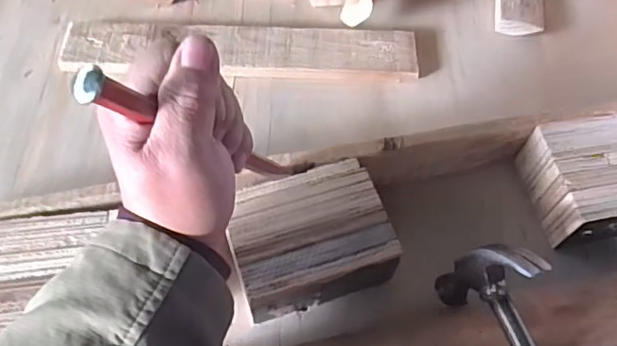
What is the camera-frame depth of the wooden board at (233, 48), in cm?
59.5
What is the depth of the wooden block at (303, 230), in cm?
45.4
